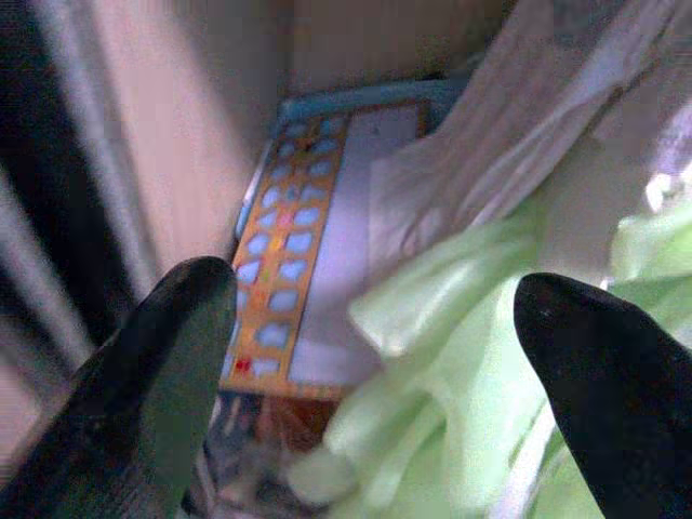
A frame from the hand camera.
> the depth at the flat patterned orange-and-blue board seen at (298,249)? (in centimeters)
44 cm
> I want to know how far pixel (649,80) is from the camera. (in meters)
0.20 m
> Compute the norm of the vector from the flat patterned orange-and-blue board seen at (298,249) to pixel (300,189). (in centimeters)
8 cm
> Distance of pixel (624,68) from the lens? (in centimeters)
21 cm
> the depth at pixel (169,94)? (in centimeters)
30 cm
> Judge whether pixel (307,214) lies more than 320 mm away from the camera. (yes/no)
yes
